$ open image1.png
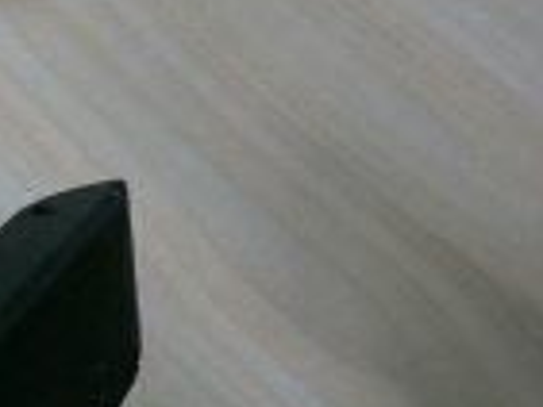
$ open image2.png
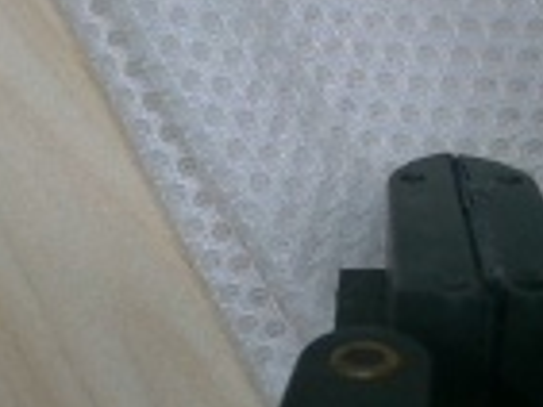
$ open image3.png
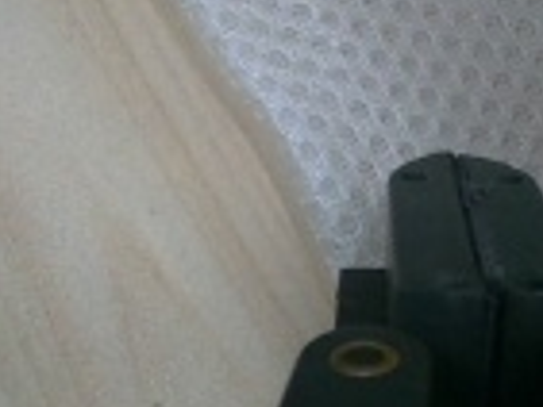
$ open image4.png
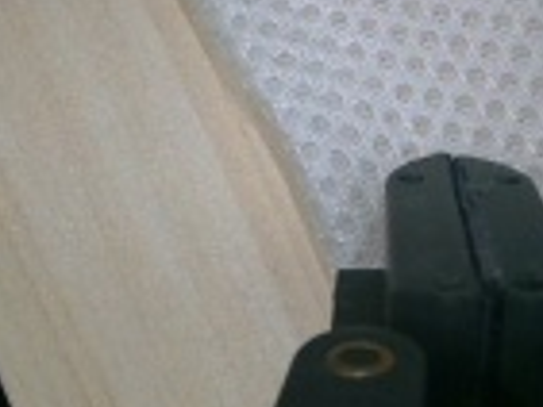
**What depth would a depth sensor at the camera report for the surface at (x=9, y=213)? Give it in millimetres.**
131 mm.

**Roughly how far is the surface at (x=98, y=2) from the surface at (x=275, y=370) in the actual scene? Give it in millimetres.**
62 mm.

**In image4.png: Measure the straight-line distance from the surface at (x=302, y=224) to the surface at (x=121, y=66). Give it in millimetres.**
37 mm.

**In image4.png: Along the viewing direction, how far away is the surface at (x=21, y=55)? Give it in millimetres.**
133 mm.

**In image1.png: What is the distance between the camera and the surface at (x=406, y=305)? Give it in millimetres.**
142 mm.

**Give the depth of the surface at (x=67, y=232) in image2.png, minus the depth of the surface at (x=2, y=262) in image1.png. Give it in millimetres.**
40 mm.

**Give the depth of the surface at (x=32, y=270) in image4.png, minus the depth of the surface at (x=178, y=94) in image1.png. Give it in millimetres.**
-26 mm.

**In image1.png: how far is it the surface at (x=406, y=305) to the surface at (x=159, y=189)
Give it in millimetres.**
49 mm.

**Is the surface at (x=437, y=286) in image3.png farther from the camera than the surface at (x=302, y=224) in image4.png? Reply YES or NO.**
NO.

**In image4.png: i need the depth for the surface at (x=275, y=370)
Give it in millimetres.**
117 mm.

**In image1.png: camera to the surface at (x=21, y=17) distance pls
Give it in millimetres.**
165 mm.

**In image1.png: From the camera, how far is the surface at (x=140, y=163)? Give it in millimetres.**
157 mm.

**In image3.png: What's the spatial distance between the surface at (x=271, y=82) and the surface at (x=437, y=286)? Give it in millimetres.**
40 mm.

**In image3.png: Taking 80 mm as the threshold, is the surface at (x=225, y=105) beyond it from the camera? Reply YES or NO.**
YES.

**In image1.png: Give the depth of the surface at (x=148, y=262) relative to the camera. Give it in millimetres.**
156 mm.

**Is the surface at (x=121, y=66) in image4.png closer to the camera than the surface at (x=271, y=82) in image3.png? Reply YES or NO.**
NO.

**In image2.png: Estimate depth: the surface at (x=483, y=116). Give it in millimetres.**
96 mm.

